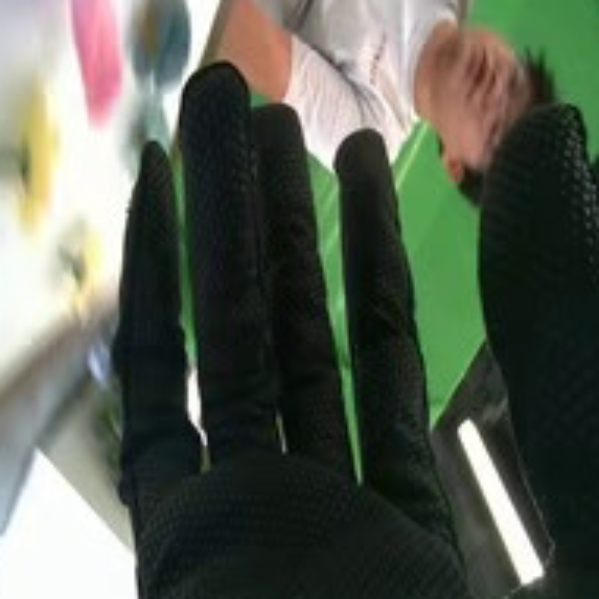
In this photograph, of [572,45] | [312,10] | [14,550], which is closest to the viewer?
[312,10]

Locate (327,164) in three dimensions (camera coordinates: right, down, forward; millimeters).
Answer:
(63, -171, 801)

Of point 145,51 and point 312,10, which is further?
point 312,10

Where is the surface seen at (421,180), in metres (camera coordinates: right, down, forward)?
(0.414, -0.228, 1.217)

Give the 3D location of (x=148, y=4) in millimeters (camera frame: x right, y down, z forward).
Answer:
(-99, -110, 228)

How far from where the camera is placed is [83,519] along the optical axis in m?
2.424

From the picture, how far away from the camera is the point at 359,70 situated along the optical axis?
731 mm

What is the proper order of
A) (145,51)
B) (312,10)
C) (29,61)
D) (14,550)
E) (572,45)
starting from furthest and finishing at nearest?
(14,550) > (572,45) > (312,10) > (145,51) > (29,61)

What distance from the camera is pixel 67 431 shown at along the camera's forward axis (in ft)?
8.244

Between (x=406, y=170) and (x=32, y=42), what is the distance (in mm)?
1171

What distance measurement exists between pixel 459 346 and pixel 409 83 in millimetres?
737

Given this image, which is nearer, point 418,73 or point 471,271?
point 418,73

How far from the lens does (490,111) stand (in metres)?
0.646

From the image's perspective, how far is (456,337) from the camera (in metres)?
1.280

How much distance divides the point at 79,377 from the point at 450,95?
9.131 feet

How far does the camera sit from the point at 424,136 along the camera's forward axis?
1.200 meters

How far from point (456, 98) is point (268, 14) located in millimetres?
368

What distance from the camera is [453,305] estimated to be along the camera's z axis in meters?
1.268

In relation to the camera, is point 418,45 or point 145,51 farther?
point 418,45

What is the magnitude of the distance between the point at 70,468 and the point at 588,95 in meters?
3.042

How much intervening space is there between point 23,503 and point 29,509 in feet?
0.158

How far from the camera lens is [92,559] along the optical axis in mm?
2460

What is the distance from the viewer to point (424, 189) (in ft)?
4.008
